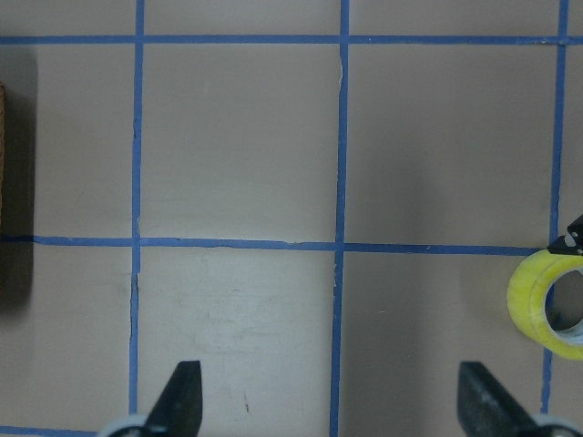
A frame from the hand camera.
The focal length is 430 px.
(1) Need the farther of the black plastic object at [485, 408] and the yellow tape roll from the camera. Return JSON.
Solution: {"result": "yellow tape roll"}
